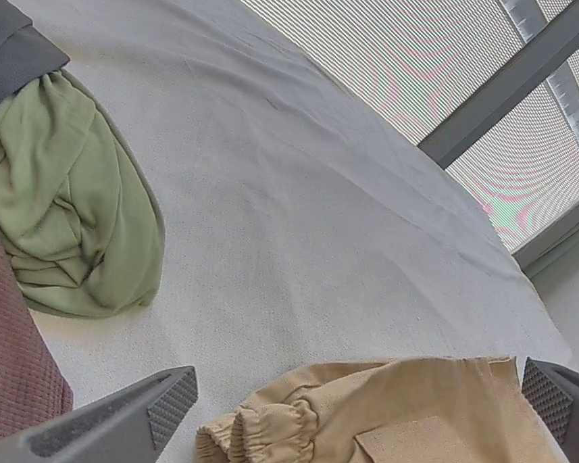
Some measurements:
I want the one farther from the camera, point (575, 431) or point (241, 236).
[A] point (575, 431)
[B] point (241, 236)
B
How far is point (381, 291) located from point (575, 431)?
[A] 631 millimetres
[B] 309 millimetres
B
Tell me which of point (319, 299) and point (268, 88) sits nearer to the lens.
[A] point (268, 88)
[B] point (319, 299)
B
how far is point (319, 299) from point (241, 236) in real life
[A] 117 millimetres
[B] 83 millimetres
B
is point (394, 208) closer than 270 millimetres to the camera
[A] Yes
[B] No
B
